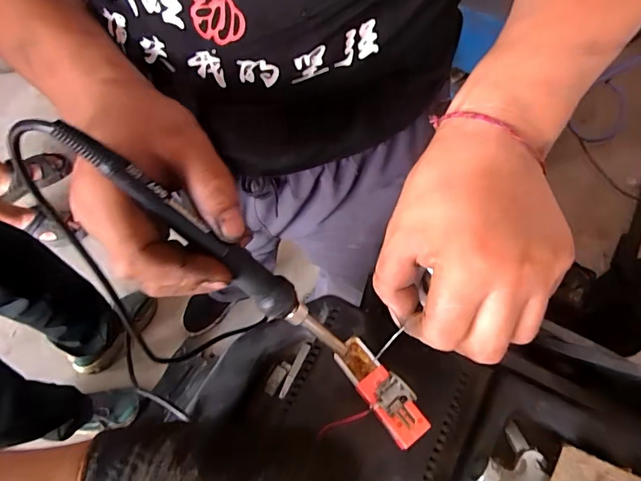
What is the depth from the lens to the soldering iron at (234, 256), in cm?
23.7
